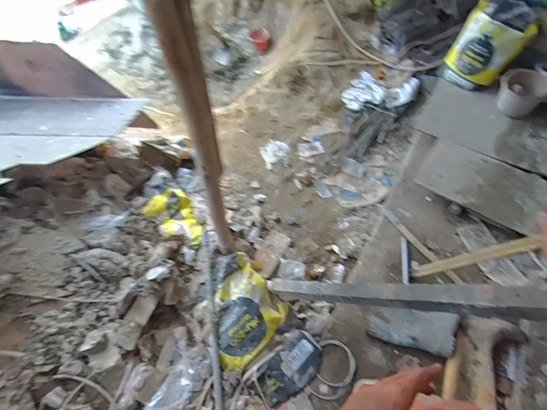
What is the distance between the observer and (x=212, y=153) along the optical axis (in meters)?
1.009

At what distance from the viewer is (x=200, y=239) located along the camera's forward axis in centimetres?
150.9

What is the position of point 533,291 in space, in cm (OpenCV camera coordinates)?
(51.3, 17.0, 59.8)

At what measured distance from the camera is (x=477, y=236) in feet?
4.957

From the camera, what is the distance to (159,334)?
1.275m

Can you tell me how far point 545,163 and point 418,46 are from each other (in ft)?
4.296

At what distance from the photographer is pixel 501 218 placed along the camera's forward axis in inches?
58.43

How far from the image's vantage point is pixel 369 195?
1905mm

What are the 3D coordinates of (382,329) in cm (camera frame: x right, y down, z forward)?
(46.4, 52.8, 131.0)

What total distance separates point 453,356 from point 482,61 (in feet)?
5.410

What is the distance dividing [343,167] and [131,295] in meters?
1.425

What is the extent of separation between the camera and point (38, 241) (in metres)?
1.241

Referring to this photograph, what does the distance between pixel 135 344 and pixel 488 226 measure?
167.4 cm

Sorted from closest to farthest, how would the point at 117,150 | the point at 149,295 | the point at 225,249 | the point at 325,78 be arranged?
the point at 149,295 → the point at 225,249 → the point at 117,150 → the point at 325,78

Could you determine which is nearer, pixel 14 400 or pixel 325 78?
pixel 14 400

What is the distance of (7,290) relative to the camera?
111.2 cm

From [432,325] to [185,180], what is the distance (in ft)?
4.965

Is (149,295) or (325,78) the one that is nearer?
(149,295)

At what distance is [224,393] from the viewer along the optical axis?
1186mm

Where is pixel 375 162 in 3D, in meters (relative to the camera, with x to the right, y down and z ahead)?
(0.683, -0.283, 2.076)

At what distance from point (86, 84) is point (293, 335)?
177.2 centimetres

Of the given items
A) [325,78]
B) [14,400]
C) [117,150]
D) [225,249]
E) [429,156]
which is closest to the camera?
[14,400]

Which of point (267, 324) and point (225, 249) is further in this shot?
point (225, 249)
